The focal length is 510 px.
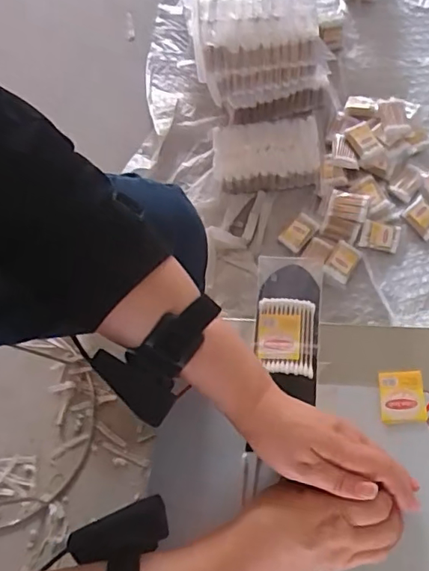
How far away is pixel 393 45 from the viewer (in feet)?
3.407

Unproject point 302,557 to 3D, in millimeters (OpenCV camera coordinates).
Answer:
(67, 203, 372)

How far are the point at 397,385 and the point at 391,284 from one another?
20.21 inches

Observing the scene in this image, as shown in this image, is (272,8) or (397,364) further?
(272,8)

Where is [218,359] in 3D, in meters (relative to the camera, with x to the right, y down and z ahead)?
(0.006, 0.057, 0.399)

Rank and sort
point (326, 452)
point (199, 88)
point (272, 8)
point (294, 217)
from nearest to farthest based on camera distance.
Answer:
point (326, 452)
point (272, 8)
point (294, 217)
point (199, 88)

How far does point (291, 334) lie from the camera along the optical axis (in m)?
0.481

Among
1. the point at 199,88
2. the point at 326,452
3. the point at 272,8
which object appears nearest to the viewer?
the point at 326,452

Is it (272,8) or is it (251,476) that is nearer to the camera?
(251,476)

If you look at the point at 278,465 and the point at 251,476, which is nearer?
the point at 278,465

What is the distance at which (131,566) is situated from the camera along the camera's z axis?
0.375 meters

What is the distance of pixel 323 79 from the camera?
0.993m

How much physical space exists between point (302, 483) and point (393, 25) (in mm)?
1047

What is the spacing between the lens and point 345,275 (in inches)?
36.62

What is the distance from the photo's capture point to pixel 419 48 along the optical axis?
1031 millimetres

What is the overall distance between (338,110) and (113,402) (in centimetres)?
71.3

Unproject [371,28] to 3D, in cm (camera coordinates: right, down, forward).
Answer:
(34.5, -56.2, 107.7)

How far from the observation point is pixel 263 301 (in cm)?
49.8

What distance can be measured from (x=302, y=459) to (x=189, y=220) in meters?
0.242

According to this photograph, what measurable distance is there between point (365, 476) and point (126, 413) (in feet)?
2.072

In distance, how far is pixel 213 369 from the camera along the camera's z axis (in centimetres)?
39.9

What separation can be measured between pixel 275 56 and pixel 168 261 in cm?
63.2

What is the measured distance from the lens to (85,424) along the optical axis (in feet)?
3.115
